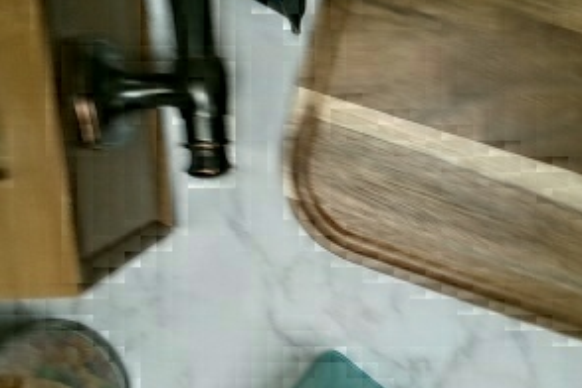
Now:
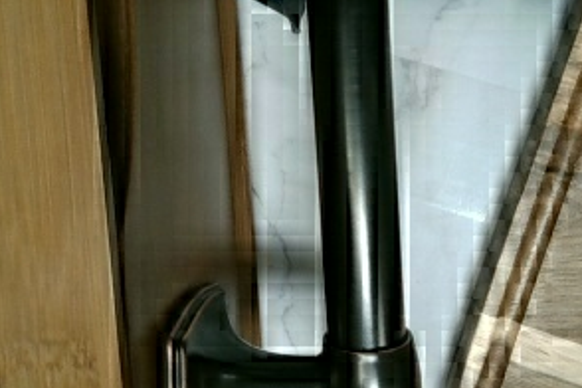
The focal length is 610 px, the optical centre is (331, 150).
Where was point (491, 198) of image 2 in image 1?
[308, 19]
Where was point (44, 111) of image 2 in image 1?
out of view
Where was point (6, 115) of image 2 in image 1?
out of view
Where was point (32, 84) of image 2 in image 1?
out of view
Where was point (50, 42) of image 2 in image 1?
out of view
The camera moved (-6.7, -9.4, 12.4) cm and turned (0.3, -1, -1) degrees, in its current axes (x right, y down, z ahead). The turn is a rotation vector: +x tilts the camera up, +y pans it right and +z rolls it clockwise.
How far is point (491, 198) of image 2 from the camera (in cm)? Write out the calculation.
Match in image 1: (308, 19)
Lens distortion: small
Without the rotation = (308, 19) rotated by (-0.3, 1, 1) degrees = (321, 22)
Shift in y = 22 - 198 = -176 px
Pixels from centre = 22 - 150 = -128 px
Depth = (focal length * move down - pixels from centre * move ahead) / shift = (610 * (-9.4) - (-128) * 12.4) / (-176) = (-5734 - (-1587.2)) / (-176) = -4146.8 / (-176) = 23.6 cm
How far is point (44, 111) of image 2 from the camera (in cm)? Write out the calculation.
Match in image 1: out of view, so can't triangulate
Depth by eye ~ 11.6 cm
